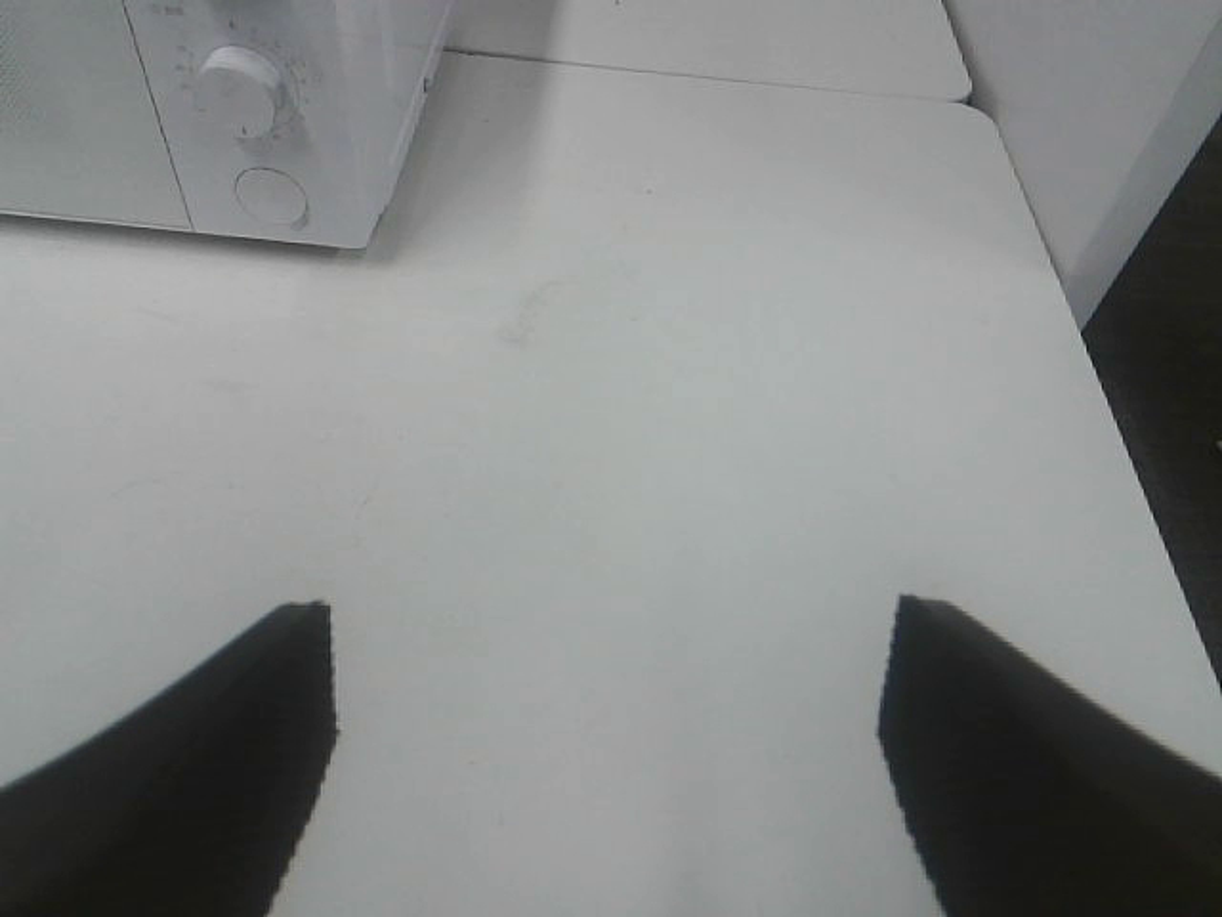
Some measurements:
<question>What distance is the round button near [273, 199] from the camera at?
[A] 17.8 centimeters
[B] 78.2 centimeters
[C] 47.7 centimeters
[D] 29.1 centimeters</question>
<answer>C</answer>
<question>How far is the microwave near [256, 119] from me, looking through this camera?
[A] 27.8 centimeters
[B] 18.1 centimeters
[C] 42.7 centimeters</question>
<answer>C</answer>
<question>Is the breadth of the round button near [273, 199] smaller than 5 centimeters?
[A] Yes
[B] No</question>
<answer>A</answer>
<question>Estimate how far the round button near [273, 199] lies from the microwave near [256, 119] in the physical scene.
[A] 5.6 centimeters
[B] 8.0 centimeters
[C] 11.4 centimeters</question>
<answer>A</answer>
